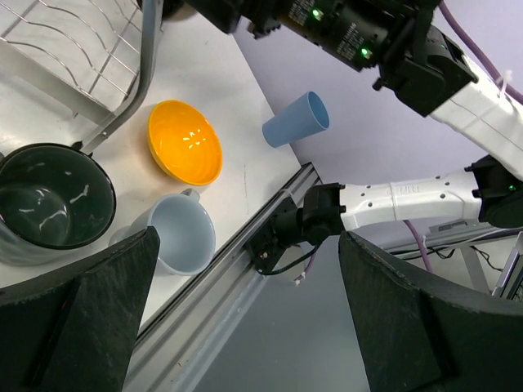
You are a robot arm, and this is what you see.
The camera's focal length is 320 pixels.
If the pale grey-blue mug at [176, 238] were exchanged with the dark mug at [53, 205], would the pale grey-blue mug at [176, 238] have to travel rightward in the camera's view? no
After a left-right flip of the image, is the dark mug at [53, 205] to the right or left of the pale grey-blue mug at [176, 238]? right
